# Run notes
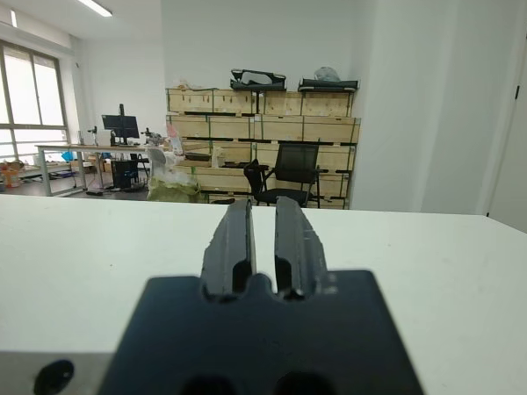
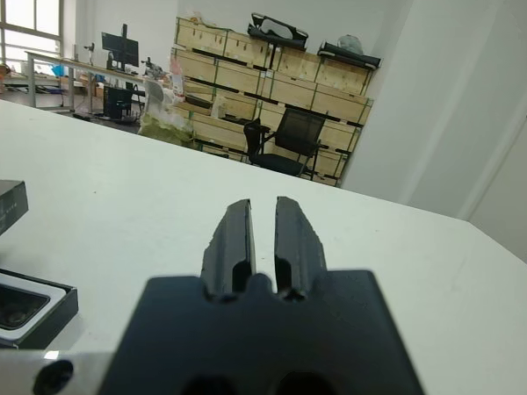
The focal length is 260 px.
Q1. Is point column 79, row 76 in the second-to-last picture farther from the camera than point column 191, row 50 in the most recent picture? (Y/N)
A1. Y

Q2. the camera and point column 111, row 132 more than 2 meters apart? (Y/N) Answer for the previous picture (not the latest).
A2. Y

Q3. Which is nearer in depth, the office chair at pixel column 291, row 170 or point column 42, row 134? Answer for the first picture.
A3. The office chair at pixel column 291, row 170

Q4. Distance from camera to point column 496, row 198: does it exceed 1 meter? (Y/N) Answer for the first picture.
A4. Y

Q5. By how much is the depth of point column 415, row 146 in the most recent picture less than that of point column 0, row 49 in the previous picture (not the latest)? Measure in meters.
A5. 1.54 meters

